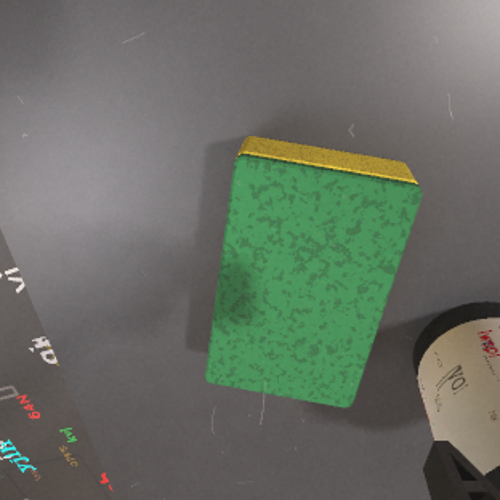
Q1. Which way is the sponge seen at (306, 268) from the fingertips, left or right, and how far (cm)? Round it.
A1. right by 3

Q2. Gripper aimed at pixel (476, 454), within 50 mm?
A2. nope

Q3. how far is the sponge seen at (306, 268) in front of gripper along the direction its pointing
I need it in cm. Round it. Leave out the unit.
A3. 11

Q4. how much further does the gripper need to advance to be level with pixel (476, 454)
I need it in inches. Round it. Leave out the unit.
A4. 2

